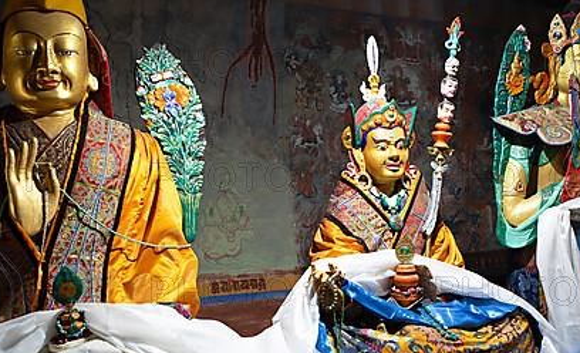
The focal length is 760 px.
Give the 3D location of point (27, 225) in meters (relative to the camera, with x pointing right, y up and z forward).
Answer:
(-0.85, -0.16, 2.45)

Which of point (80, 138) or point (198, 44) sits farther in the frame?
point (198, 44)

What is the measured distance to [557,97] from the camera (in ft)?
11.7

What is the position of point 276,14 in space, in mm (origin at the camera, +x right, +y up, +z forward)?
(-69, 824, 3899)

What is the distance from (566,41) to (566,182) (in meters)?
0.66

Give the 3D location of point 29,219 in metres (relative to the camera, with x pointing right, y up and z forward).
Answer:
(-0.84, -0.14, 2.45)

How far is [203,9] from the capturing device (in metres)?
3.71

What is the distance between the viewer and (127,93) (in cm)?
357

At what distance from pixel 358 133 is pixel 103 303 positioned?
4.26 feet

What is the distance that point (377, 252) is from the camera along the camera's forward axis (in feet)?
9.59

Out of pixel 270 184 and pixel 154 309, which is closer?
pixel 154 309

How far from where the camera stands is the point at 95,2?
348 centimetres

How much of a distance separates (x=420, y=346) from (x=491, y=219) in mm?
1992

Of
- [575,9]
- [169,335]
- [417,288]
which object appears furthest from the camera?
[575,9]

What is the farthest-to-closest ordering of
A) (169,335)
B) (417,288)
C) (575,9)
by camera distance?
(575,9) > (417,288) > (169,335)

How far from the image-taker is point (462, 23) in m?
4.46

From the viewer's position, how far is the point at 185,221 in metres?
2.67

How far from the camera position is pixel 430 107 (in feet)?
14.2

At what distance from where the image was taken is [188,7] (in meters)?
3.67

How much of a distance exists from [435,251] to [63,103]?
1.58m

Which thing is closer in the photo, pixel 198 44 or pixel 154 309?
pixel 154 309

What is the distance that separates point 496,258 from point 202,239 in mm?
1832

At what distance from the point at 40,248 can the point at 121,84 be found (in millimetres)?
1279
